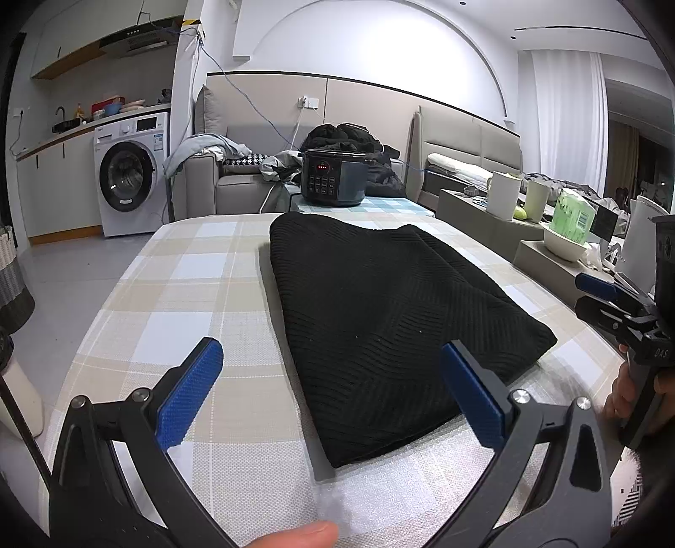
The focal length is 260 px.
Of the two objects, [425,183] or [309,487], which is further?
[425,183]

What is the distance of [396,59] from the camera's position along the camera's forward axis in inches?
100.42

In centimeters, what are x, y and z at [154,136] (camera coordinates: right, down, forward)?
(-135.5, -100.4, 146.7)

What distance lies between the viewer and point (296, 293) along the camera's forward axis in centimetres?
28.8

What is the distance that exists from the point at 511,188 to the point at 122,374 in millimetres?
927

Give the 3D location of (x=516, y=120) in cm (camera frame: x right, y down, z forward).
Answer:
(334.0, -266.3, 328.1)

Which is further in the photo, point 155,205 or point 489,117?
point 489,117

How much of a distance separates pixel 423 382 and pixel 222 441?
0.162 m

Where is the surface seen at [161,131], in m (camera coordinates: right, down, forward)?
(-1.293, -1.036, 1.472)

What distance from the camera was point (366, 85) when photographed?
2.603 metres

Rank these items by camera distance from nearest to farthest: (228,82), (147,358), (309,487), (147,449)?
(147,449), (309,487), (147,358), (228,82)

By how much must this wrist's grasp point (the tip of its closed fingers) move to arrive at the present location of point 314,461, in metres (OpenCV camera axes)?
(-0.011, 0.099, 0.013)

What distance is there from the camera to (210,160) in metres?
1.409

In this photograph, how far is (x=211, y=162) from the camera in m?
1.418

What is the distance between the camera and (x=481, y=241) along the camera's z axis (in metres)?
0.714

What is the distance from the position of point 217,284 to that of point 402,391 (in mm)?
264

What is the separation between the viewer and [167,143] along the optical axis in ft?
5.129

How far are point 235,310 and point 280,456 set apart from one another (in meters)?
0.179

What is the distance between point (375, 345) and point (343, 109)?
313.2cm

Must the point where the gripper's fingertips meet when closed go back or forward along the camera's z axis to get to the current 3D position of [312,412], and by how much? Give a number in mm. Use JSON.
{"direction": "forward", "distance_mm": 37}

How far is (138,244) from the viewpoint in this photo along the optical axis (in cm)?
163.1

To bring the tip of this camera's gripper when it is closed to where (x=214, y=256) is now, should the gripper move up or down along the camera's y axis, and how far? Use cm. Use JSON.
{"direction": "up", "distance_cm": 5.3}

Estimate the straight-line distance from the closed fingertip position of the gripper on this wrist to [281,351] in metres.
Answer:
0.127

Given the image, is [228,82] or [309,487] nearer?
[309,487]

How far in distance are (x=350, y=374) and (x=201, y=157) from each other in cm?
164.1

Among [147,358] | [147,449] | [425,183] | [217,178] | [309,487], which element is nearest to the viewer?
[147,449]

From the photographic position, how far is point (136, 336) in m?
0.220
